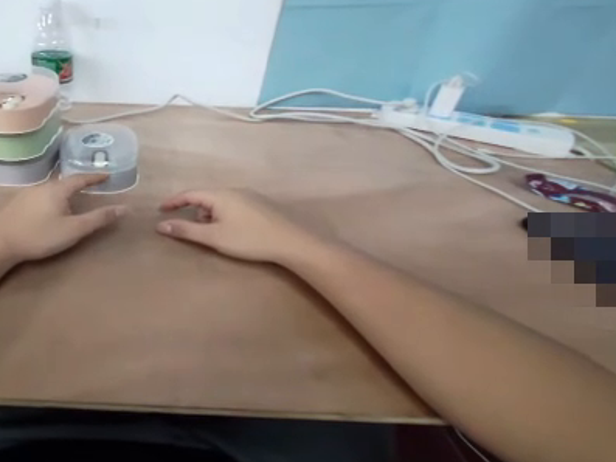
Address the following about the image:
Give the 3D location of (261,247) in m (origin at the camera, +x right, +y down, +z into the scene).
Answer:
(-0.036, 0.019, 0.434)

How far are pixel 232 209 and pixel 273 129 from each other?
34.7 centimetres

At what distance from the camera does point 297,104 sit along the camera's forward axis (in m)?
0.823

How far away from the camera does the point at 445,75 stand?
85.7 cm

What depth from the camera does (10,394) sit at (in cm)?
31.5

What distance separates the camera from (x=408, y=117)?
32.84 inches

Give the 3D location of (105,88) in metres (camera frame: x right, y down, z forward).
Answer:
(-0.293, -0.285, 0.694)

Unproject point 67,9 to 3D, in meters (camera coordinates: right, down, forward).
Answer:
(-0.311, -0.407, 0.576)

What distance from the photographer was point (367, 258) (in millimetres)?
421

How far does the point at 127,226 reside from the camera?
477mm

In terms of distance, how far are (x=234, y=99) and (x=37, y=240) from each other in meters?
0.527

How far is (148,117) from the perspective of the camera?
69.2 cm

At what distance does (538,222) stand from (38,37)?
2.177 ft

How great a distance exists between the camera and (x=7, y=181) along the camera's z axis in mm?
482

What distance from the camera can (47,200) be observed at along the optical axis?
37.4 centimetres
